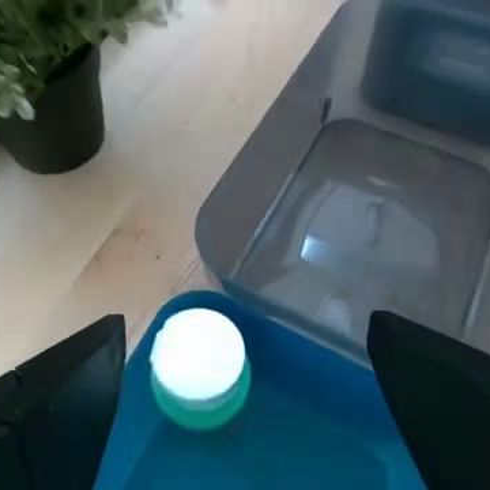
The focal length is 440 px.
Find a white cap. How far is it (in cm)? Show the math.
Position in the image: (200, 357)
Opposite edges: (151, 355), (244, 355)
Size in the image = 244 − 151 = 93 px
True size ≈ 2.6 cm
Distance = focal length × true size ÷ size in the image = 440 × 2.6 ÷ 93 = 12.3 cm
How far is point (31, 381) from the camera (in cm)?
7.0
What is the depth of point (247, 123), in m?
0.305
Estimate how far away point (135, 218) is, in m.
0.269
